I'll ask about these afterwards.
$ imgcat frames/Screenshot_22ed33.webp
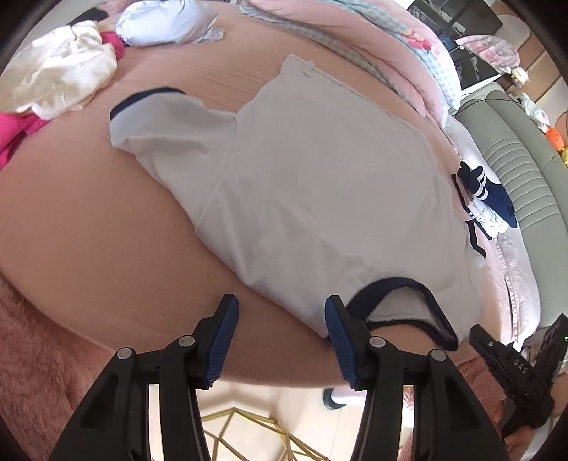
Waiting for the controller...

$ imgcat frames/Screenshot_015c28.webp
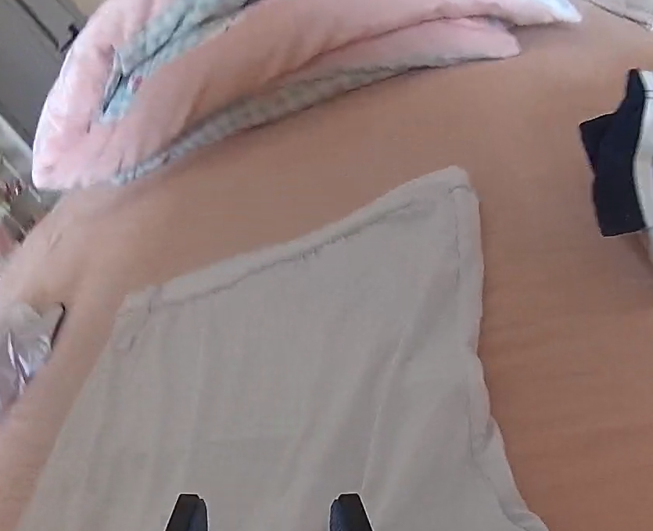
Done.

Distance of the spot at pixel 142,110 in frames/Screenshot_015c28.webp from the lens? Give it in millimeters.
around 727 mm
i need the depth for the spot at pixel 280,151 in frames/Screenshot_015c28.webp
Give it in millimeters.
around 647 mm
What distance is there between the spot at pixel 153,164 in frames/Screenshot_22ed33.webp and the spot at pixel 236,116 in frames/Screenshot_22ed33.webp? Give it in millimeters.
around 88 mm
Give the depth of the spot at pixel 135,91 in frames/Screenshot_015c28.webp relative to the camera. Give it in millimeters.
around 747 mm
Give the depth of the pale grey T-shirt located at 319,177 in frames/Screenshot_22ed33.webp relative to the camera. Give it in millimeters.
around 181 mm
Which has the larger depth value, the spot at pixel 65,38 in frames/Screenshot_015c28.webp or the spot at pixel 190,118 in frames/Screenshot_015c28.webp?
the spot at pixel 65,38 in frames/Screenshot_015c28.webp
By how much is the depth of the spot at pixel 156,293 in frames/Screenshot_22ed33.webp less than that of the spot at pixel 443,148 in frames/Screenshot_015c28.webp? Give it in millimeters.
355 mm
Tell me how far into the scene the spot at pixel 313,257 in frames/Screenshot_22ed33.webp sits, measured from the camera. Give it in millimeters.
around 146 mm
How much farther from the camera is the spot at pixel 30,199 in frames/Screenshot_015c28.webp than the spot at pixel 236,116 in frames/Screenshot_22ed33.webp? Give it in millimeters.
2189 mm
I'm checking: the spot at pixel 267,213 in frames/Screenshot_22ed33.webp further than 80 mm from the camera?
yes
